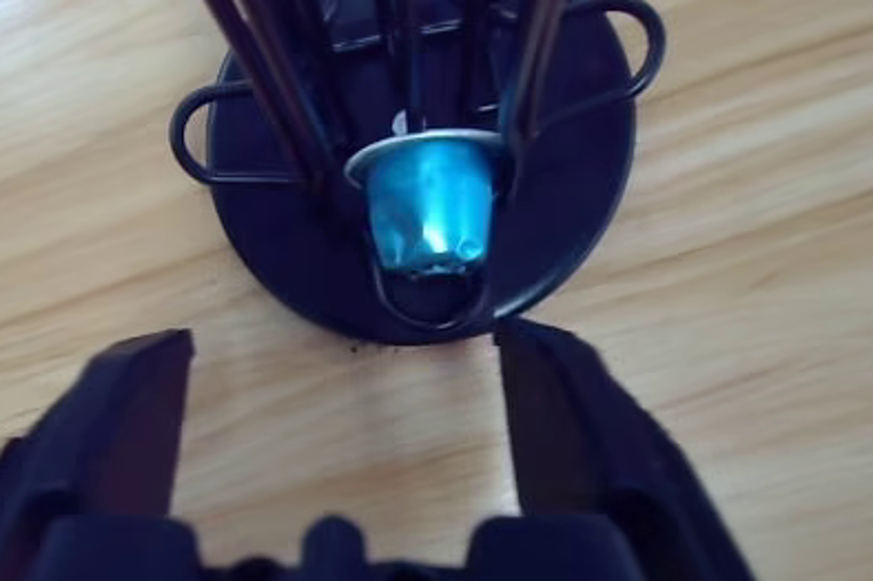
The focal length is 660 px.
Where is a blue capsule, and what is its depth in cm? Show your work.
Location: (430, 205)
Edges: (424, 131), (424, 276)
Span in pixels = 276 − 131 = 145 px
Actual span ≈ 3.0 cm
Depth = focal length × actual span / span in pixels = 660 × 3.0 / 145 = 13.7 cm
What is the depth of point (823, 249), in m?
0.161
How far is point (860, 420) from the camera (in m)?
0.157
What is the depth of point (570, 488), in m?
0.084
